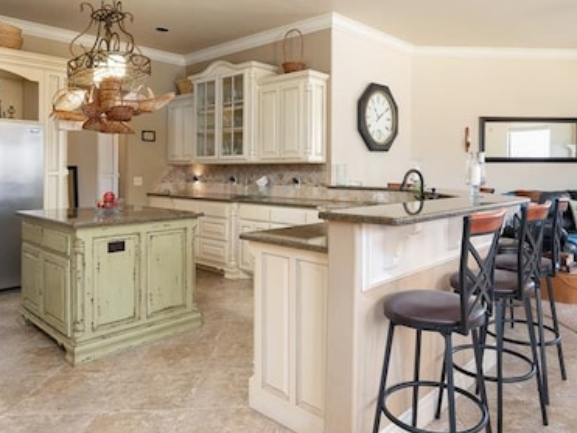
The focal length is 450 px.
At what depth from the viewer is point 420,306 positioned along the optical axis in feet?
5.70

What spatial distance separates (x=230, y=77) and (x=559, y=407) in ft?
14.7

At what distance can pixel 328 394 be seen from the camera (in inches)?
73.5

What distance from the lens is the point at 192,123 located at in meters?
6.02

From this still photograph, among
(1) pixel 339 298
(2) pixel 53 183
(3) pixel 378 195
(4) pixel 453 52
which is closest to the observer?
(1) pixel 339 298

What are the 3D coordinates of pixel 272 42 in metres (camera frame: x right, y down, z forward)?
(-0.18, -2.05, 5.17)

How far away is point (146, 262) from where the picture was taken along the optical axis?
3213 mm

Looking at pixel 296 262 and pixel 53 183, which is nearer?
pixel 296 262

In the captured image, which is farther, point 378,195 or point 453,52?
point 453,52

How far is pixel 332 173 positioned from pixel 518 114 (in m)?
3.01

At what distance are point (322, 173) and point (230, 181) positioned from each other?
1.56 meters

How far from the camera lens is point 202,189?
640 centimetres

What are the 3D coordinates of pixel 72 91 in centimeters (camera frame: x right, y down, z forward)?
(-165, -97, 350)

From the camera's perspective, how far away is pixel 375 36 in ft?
16.8

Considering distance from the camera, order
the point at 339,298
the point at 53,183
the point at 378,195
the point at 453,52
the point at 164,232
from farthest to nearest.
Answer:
1. the point at 453,52
2. the point at 53,183
3. the point at 378,195
4. the point at 164,232
5. the point at 339,298

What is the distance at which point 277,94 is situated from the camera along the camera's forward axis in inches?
190

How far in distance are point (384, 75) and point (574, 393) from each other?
401 cm

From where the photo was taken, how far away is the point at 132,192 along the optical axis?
20.5ft

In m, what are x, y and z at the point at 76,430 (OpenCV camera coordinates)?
(-0.97, 0.97, 2.25)

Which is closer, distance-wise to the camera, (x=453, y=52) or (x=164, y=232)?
(x=164, y=232)

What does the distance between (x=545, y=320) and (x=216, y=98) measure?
13.6ft

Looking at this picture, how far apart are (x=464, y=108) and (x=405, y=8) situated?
6.82 ft

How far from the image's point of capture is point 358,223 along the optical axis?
1681 millimetres
